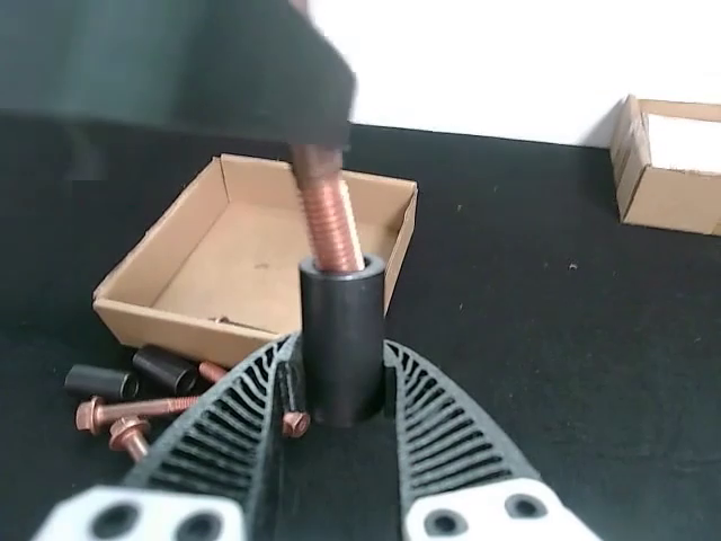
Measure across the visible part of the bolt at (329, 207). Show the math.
Actual size ≈ 1.0 cm
Edges: (304, 213), (350, 203)
Size in pixels = √((350 − 304)² + (213 − 203)²) = 47 px
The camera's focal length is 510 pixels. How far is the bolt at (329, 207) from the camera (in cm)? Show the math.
Depth = focal length × actual size ÷ size in pixels = 510 × 1.0 ÷ 47 = 10.9 cm
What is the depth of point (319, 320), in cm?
11.3
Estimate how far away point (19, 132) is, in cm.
53.1
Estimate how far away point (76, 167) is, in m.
0.479
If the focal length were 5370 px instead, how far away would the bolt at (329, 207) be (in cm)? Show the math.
Depth = focal length × actual size ÷ size in pixels = 5370 × 1.0 ÷ 47 = 114.3 cm
